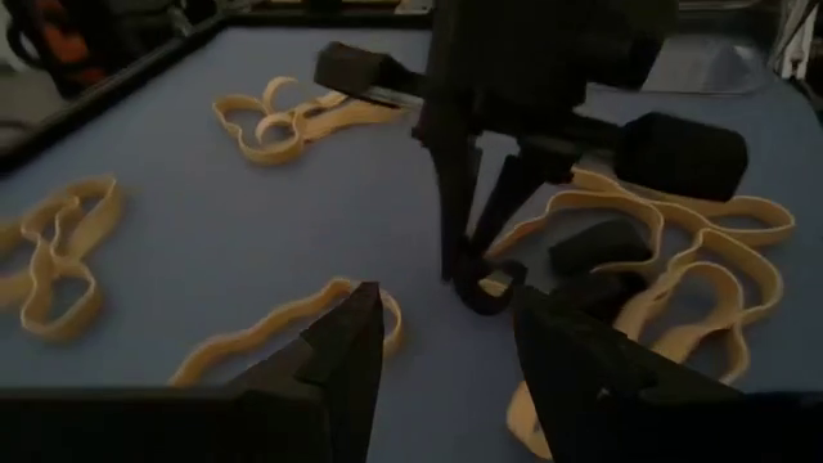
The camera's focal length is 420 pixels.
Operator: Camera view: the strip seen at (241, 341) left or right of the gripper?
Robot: Left.
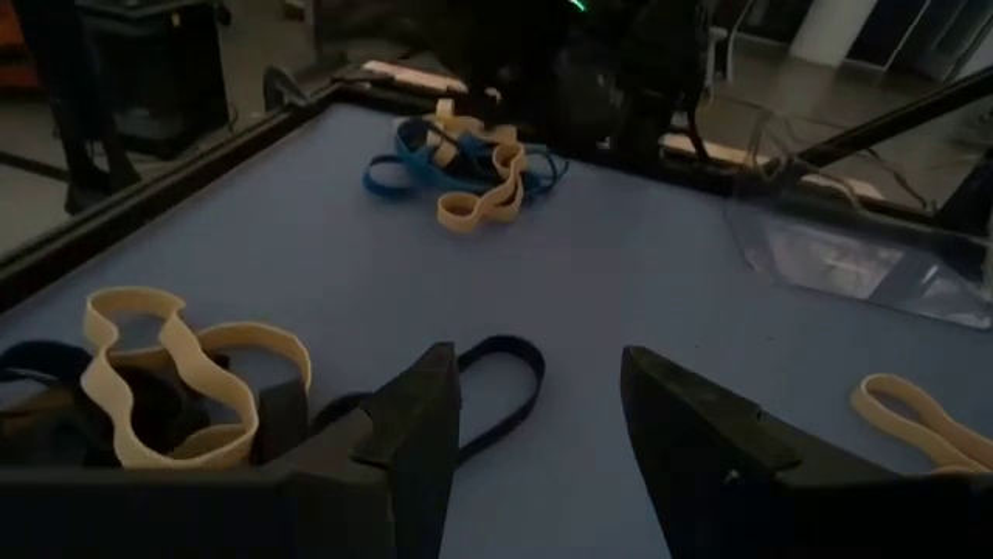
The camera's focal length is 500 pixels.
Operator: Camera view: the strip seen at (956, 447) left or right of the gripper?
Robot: Right.
